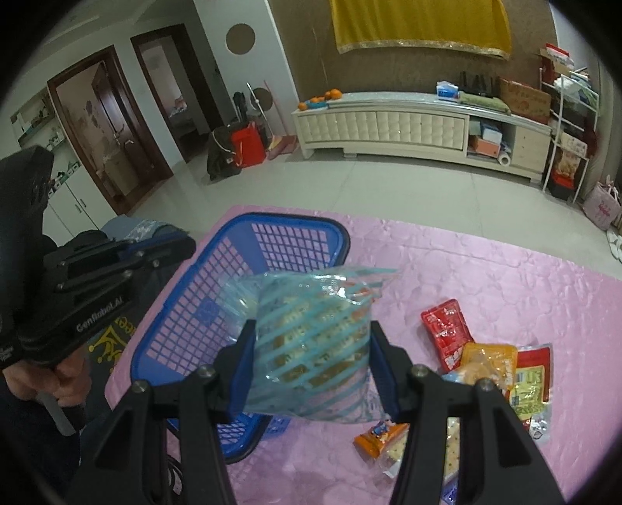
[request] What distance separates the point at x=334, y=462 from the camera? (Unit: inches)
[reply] 7.7 inches
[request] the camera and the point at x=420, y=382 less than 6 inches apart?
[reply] yes
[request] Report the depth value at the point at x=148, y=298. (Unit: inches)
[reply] 23.8 inches
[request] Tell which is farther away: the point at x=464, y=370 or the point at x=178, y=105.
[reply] the point at x=178, y=105
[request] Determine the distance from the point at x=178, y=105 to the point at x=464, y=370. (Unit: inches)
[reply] 205.1 inches
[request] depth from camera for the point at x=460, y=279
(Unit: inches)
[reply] 11.9 inches
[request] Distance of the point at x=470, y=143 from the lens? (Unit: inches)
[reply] 42.2 inches
